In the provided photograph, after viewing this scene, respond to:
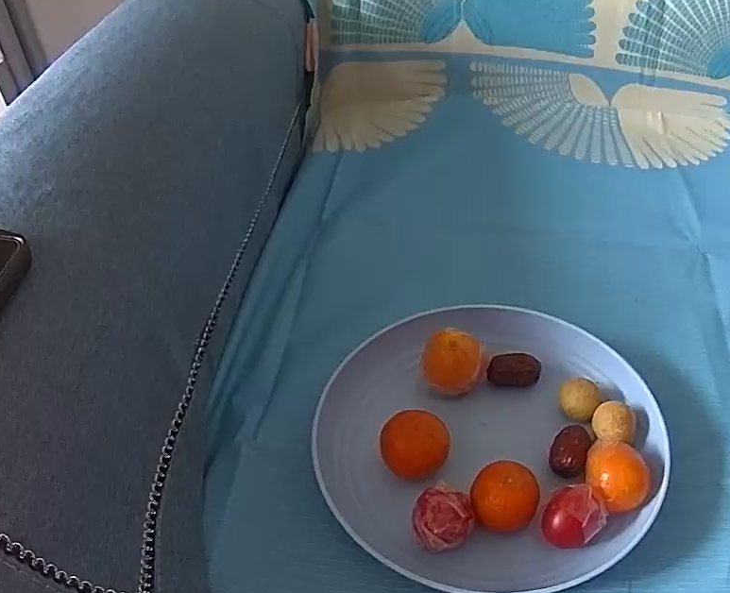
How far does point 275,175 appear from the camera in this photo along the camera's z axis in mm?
563

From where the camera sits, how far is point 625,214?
0.55m

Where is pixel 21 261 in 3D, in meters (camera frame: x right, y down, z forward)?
(-0.157, -0.022, 0.297)

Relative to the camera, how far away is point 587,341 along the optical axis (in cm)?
41.5

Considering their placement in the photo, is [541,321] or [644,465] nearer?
[644,465]

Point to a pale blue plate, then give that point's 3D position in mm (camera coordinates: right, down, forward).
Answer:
[357,464], at (-4, 90, 371)

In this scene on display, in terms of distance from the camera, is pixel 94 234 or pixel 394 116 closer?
pixel 94 234

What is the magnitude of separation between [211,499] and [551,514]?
0.601 ft

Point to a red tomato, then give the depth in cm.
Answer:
[571, 517], 32.5 cm

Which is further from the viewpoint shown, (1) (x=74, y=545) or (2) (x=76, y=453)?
(2) (x=76, y=453)

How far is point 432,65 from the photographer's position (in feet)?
2.27

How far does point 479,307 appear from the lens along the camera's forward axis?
0.44m

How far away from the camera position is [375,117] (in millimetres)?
674

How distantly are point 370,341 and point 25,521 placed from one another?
23.3 centimetres

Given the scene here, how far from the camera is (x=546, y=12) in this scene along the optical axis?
0.66m

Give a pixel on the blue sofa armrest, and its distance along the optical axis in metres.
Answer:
[111, 294], 0.336 metres

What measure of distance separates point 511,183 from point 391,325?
0.19 m

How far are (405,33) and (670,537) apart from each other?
534 mm

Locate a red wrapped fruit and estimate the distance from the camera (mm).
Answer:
[442, 517], 330 mm

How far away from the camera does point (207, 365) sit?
1.368ft

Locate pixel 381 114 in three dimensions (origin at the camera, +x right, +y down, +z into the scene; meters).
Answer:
(0.016, -0.179, 0.676)
